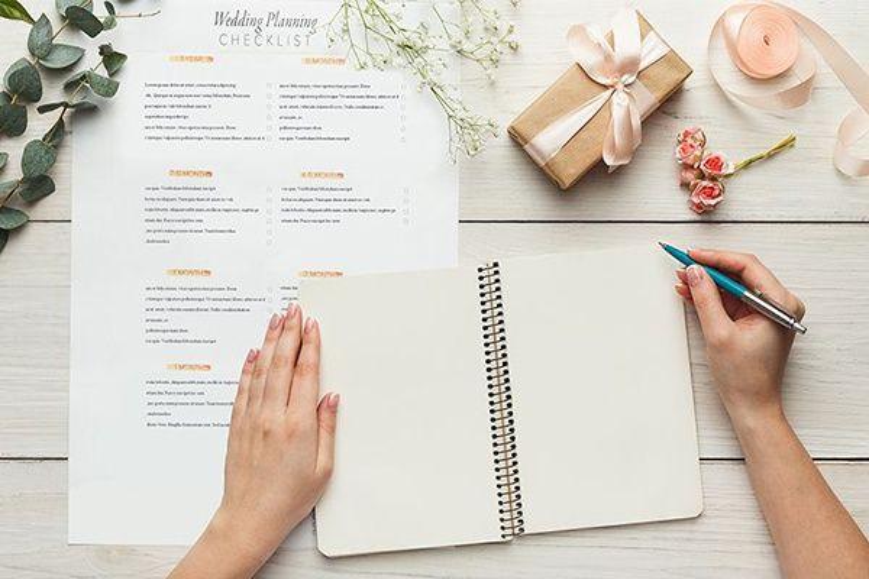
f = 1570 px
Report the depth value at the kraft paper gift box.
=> about 1.20 metres
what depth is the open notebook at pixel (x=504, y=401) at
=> about 1.23 metres
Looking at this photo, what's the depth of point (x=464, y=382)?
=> about 1.23 metres
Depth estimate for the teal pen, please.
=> about 1.20 metres
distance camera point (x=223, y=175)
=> about 1.24 metres
